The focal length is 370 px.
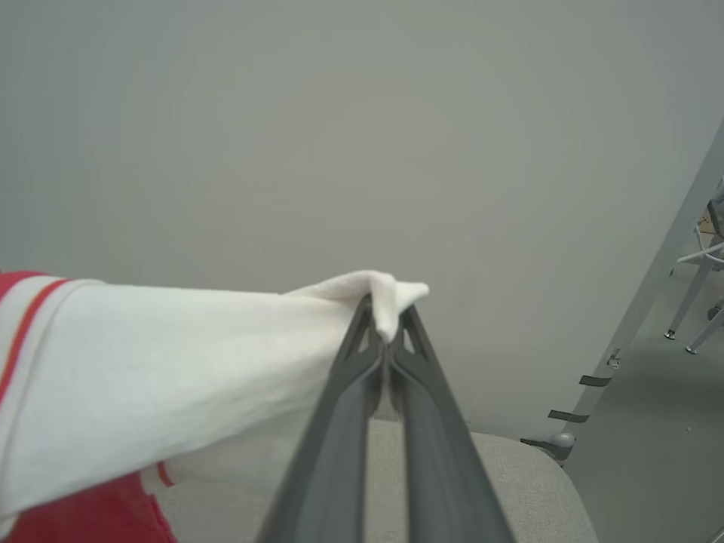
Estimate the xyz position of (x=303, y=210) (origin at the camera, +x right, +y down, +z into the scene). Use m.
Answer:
(-0.086, -0.089, 0.543)

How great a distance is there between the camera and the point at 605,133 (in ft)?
1.351

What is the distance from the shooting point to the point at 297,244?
0.576 m

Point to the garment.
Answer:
(192, 361)

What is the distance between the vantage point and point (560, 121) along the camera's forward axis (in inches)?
16.39

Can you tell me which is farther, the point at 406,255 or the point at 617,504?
the point at 617,504

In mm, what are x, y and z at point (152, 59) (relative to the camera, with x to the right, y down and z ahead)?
(-274, -277, 480)

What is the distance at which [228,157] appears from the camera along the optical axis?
52.5 centimetres

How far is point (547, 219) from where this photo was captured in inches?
18.70

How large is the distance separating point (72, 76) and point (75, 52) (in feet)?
0.116

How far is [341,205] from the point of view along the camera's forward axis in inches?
20.75

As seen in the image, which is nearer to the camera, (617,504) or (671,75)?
(671,75)

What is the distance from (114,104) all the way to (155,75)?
3.44 inches

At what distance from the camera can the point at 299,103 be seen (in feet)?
1.539

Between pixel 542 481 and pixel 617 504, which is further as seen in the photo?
pixel 617 504

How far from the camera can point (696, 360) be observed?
133.3 cm

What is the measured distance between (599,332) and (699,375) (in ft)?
3.820

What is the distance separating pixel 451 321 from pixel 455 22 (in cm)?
40.5
